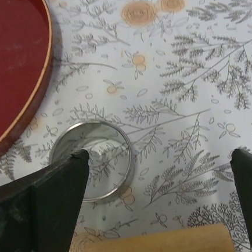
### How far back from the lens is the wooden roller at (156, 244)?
About 0.154 m

